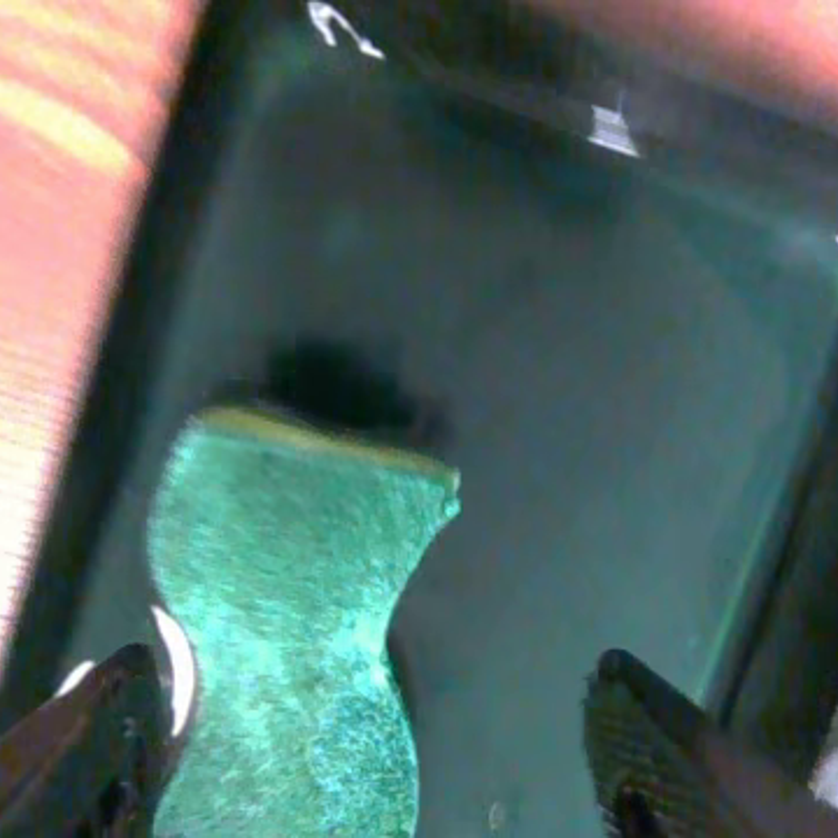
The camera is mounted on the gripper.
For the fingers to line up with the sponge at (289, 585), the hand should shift 1.8 cm left.
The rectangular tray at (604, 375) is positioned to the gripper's right.
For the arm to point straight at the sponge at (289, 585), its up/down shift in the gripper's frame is 3.5 cm down.
